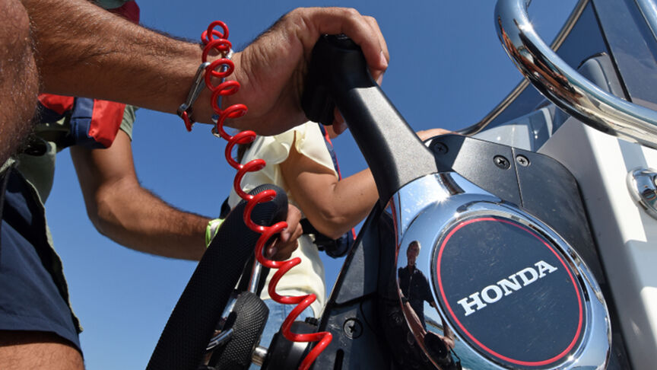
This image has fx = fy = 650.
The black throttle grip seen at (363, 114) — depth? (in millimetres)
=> 637
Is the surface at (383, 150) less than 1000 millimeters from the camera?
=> yes
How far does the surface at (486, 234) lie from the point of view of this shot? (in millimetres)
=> 547
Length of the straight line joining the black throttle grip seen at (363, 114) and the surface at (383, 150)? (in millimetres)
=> 50
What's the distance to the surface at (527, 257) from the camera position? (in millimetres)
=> 542
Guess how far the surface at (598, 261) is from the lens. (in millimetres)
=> 640
